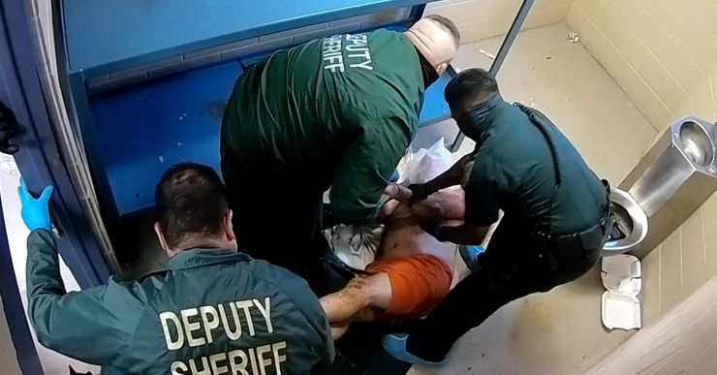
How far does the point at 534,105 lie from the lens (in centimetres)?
299

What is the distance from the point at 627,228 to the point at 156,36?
1.67m

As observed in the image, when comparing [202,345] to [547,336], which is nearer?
[202,345]

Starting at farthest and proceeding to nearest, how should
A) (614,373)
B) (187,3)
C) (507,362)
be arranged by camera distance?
(507,362) > (187,3) > (614,373)

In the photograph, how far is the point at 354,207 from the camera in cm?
189

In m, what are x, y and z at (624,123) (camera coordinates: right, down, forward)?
(1.10, -0.26, 3.00)

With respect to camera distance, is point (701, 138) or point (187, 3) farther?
point (701, 138)

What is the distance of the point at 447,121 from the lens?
2838 millimetres

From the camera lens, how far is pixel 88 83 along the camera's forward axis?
86.3 inches

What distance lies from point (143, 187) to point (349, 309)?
2.47ft

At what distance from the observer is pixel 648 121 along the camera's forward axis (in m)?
3.02

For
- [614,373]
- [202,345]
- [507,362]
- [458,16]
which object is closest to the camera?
[614,373]

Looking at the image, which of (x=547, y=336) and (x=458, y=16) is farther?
(x=458, y=16)

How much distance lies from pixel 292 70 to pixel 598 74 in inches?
70.1

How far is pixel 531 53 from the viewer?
3.16m

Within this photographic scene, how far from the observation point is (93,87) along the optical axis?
222 cm

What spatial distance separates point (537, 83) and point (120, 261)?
1.81 m

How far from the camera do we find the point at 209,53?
7.92 ft

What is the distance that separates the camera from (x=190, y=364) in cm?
134

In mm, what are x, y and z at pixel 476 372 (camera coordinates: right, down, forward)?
(372, 585, 2303)

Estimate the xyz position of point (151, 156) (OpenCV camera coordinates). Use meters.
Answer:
(-0.62, -0.09, 2.19)

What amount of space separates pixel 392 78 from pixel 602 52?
171cm

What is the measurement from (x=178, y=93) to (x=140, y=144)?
9.5 inches
